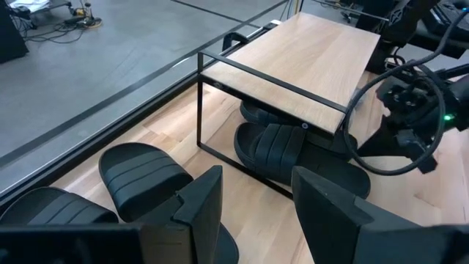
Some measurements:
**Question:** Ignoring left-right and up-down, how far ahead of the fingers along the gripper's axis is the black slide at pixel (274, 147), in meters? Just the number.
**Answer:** 0.260

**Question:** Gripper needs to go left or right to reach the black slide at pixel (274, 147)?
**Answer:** right

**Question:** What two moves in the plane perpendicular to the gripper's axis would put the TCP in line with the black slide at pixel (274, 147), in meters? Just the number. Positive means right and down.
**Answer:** 0.050, 0.097

